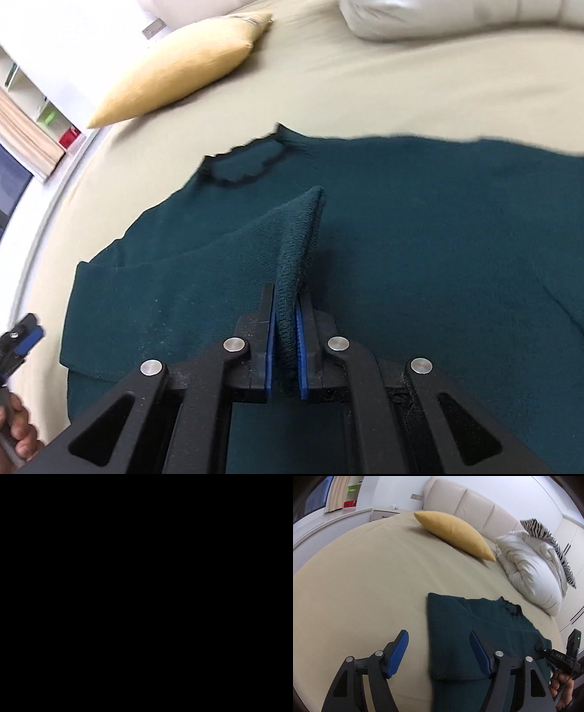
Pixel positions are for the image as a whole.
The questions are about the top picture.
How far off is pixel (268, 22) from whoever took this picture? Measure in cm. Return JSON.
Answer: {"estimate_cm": 60.8}
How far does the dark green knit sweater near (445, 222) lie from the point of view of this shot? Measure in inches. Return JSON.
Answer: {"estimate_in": 6.5}
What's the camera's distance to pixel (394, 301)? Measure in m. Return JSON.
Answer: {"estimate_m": 0.154}
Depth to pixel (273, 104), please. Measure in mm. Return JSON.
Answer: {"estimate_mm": 334}
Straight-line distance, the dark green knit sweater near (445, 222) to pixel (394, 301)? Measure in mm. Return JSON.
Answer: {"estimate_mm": 65}
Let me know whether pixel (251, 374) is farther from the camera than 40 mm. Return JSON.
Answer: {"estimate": true}
